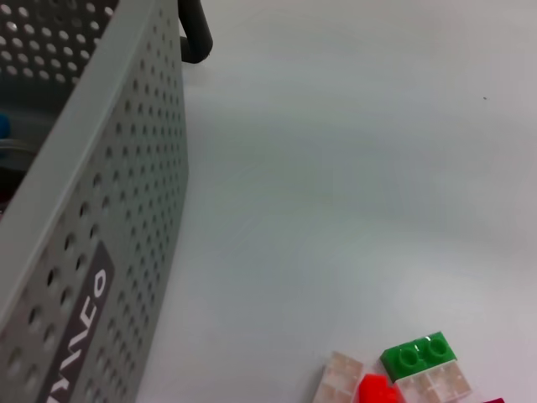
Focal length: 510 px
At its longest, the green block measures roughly 3 centimetres.
